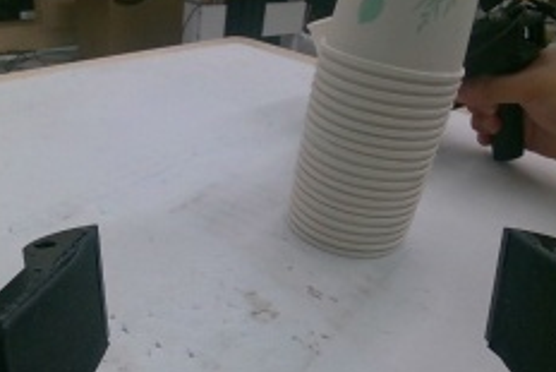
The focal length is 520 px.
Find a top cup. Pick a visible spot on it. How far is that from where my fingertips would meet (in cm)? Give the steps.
Where the fingertips would meet: at (296, 286), depth ≈ 11.4 cm
Top cup: at (406, 8), depth ≈ 22.0 cm
Forward = object depth - fingertip depth = 22.0 - 11.4 = 10.6 cm
Right of the fingertips ≈ 5.6 cm
Down from the fingertips ≈ -11.1 cm
Total distance = sqrt(forward^2 + right^2 + down^2) = sqrt(10.6^2 + 5.6^2 + (-11.1)^2) = 16.3 cm
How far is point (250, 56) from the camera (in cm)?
62.0
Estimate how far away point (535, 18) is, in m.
0.346
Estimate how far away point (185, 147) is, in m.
0.373
